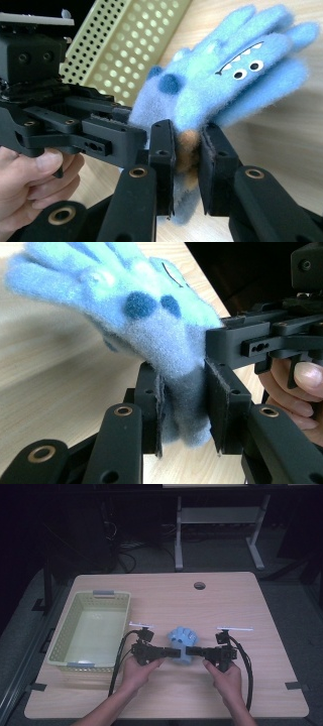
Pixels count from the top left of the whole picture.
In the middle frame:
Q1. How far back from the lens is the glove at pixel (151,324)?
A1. Close to 8.8 cm.

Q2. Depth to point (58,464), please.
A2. 5.1 cm, roughly.

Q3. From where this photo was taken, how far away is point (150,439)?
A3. Somewhere near 7.7 cm.

